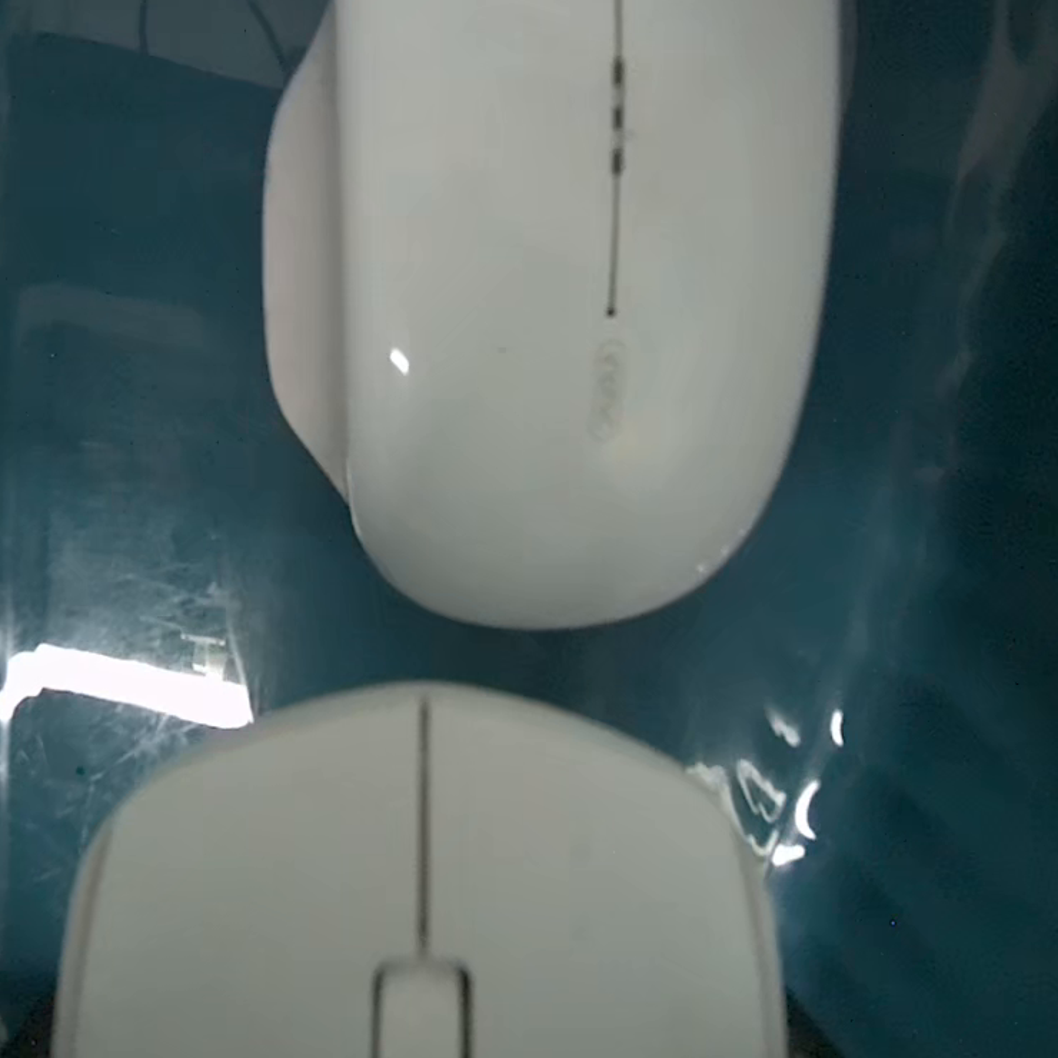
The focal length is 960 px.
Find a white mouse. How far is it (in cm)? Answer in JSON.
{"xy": [418, 1030], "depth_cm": 7.0}
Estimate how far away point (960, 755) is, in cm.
13.6
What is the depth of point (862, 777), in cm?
15.4
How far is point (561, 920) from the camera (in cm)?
7.0
